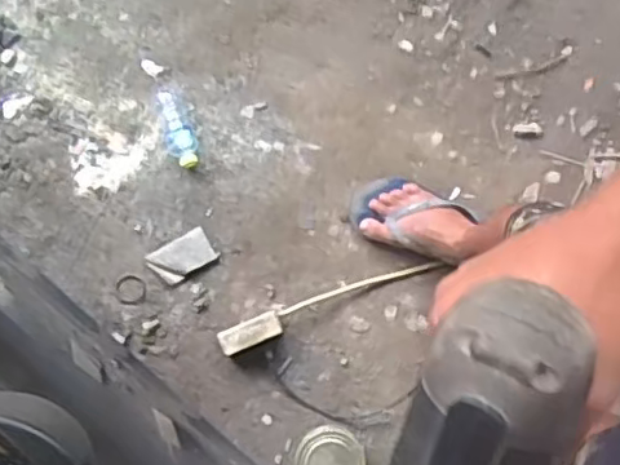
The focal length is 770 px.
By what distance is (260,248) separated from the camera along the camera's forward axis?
1.35m

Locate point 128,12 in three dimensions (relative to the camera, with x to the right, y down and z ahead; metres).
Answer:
(-0.338, -0.411, 1.458)

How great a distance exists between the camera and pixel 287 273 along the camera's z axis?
1.33 m

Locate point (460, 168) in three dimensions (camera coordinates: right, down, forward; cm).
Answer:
(26.7, -11.4, 135.7)

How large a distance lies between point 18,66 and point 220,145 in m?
0.40

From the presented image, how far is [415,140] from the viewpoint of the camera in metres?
1.38

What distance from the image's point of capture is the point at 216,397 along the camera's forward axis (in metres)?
1.29

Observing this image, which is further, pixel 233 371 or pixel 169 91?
pixel 169 91

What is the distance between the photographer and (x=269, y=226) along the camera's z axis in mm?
1356

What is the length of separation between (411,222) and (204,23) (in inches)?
22.08

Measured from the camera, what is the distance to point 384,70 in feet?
4.72

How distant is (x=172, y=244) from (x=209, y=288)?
104 millimetres

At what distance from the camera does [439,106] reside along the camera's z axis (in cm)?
143.0

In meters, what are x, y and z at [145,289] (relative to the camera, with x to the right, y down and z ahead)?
(-0.283, 0.099, 1.346)

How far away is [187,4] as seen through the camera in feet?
4.82

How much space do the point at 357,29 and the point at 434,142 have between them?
27.2 centimetres

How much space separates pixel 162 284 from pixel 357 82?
0.51 metres

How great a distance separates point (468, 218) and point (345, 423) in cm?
38.5

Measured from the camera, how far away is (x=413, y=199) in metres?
1.27
